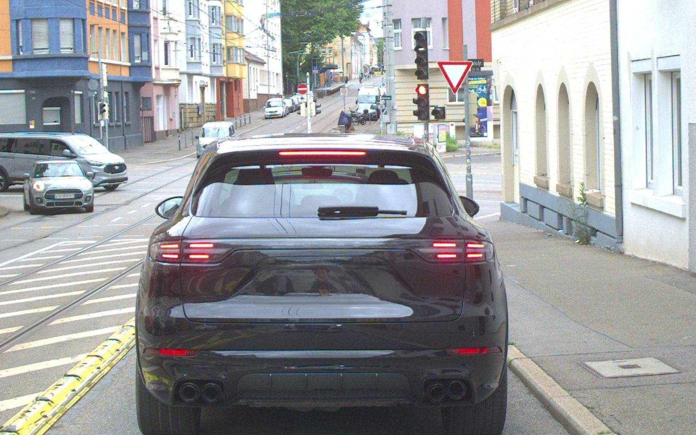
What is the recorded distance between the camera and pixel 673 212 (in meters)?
18.2

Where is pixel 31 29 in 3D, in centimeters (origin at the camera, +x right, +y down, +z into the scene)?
(-1592, -939, 7493)

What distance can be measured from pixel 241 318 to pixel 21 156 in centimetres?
4621

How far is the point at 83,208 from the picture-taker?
41844 mm

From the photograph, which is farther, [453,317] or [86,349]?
[86,349]

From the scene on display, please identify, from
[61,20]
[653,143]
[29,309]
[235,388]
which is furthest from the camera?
[61,20]

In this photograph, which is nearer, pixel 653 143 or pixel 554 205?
pixel 653 143

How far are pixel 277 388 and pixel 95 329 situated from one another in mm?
6774

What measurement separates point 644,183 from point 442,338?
13.3 meters

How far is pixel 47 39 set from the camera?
74.3 meters

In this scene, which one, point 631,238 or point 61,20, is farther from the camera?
point 61,20

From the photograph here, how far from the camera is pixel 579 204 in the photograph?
25.3 m

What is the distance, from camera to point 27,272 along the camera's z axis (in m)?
21.7

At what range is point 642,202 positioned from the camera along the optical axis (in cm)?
2042

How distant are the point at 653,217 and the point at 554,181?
8.38 m

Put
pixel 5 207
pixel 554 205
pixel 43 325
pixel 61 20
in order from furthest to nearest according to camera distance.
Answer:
pixel 61 20, pixel 5 207, pixel 554 205, pixel 43 325

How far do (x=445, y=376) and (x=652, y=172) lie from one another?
43.9 ft

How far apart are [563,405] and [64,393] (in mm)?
3078

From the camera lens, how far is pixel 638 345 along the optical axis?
37.3 ft

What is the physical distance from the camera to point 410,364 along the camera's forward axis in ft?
23.9

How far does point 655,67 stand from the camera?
19.3 metres

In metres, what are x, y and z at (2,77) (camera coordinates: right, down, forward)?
(-17.44, -7.05, 75.27)

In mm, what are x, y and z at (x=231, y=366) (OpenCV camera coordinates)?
(-566, 716, 7246)
